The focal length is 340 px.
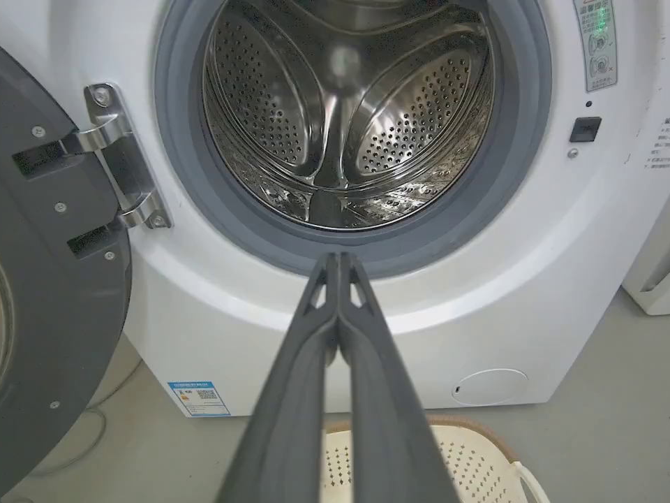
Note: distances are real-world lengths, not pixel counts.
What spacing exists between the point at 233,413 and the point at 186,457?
0.10 meters

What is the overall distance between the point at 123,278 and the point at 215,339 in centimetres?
16.0

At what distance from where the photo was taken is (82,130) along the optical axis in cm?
28.7

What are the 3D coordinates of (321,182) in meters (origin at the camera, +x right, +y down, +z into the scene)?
(-0.032, -0.150, 0.745)

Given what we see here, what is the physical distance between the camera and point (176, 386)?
20.77 inches

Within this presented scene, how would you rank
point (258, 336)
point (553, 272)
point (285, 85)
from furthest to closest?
point (285, 85), point (258, 336), point (553, 272)

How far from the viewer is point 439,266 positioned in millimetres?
394

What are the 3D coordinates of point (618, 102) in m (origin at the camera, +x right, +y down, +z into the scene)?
(0.242, -0.127, 0.273)

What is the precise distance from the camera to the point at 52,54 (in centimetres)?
24.8

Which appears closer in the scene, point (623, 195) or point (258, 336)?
point (623, 195)

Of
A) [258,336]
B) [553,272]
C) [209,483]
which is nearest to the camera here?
[553,272]

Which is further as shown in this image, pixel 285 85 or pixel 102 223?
pixel 285 85

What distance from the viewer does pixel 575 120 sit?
286mm

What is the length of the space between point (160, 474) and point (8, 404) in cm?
34.4

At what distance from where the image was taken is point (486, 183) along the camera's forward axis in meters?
0.34

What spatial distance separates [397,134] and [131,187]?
51.5 cm

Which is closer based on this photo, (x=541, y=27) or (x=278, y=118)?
(x=541, y=27)

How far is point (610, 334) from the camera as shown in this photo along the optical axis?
2.212 feet

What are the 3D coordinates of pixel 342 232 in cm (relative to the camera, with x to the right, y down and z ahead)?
(0.9, -2.6, 46.5)

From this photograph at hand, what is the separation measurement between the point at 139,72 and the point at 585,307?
1.731 feet

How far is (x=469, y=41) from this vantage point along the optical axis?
0.58 meters

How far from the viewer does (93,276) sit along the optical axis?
303 millimetres

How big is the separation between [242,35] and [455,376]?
66.7 centimetres
